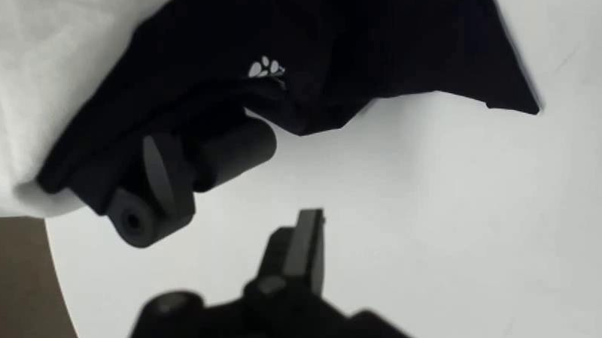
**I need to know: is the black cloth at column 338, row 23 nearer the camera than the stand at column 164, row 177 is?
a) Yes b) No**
b) No

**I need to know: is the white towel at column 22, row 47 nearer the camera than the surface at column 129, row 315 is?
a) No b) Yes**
b) Yes

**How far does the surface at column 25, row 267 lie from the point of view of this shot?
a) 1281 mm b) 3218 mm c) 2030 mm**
c) 2030 mm

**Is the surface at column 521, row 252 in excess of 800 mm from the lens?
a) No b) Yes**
a) No

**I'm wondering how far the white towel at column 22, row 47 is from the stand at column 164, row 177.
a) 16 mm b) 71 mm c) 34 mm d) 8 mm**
b) 71 mm

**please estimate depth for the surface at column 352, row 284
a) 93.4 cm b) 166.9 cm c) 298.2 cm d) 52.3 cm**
d) 52.3 cm

